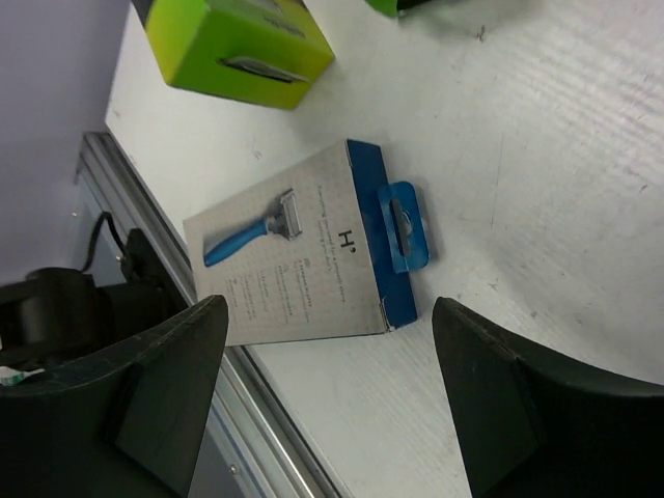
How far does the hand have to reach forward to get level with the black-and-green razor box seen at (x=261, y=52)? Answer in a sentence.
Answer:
The along-axis distance from the fingertips to the black-and-green razor box seen at (x=261, y=52) works out to 161 mm.
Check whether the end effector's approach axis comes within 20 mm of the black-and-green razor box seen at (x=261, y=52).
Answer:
No.
